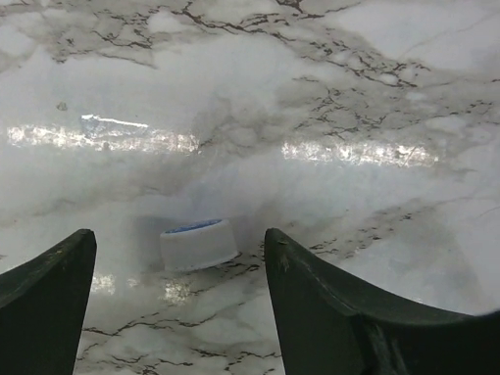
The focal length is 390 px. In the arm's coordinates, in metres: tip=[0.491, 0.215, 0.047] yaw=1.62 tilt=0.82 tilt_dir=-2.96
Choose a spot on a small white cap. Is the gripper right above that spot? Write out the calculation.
Small white cap: pixel (201, 245)
Where the gripper would land: (188, 227)
Offset right in the image ≈ 0.006 m
Offset up in the image ≈ -0.007 m
Image right, in the arm's axes = (cos(yaw), sin(yaw)) = (cos(1.62), sin(1.62)) = (-0.049, 0.999)
Image up, in the arm's axes = (-sin(yaw), cos(yaw)) = (-0.999, -0.049)
Move = offset right · image right + offset up · image up = 0.006 · (-0.049, 0.999) + (-0.007) · (-0.999, -0.049) = (0.007, 0.006) m
Target = tip + move = (0.491, 0.215) + (0.007, 0.006) = (0.498, 0.221) m
Distance to move = √(0.007² + 0.006²) = 0.009 m
Lined up (within 0.02 m)? 0.009 < 0.02, so yes
